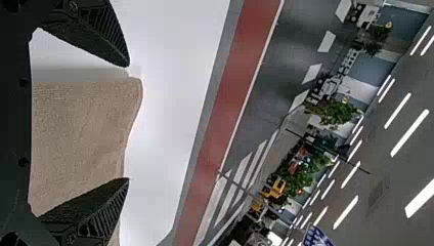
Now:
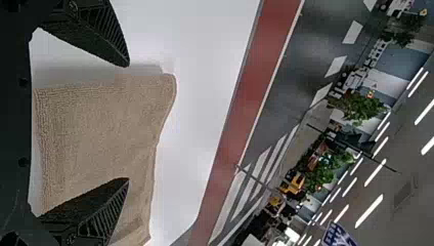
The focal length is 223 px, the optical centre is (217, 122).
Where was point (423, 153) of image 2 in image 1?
[392, 154]
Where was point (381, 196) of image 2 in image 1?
[356, 197]
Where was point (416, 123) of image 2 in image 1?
[385, 127]
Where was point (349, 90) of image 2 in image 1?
[325, 96]
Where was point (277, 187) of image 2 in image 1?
[259, 191]
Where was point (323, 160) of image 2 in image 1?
[303, 164]
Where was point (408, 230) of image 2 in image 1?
[381, 228]
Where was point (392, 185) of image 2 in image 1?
[366, 186]
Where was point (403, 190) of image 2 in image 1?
[376, 190]
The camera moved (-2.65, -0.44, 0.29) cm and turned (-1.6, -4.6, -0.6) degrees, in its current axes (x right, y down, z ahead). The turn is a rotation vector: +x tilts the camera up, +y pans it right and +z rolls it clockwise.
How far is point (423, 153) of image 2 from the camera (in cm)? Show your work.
In image 1: (392, 154)
Lens distortion: small
Without the rotation = (392, 154) rotated by (1.6, 4.6, 0.6) degrees = (422, 152)
Disparity in x = 422 - 423 = -1 px, too small to triangulate
Estimated depth ≈ 494.4 cm
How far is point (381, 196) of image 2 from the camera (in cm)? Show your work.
In image 1: (356, 197)
Lens distortion: small
Without the rotation = (356, 197) rotated by (1.6, 4.6, 0.6) degrees = (380, 196)
Disparity in x = 380 - 381 = -1 px, too small to triangulate
Estimated depth ≈ 582.4 cm
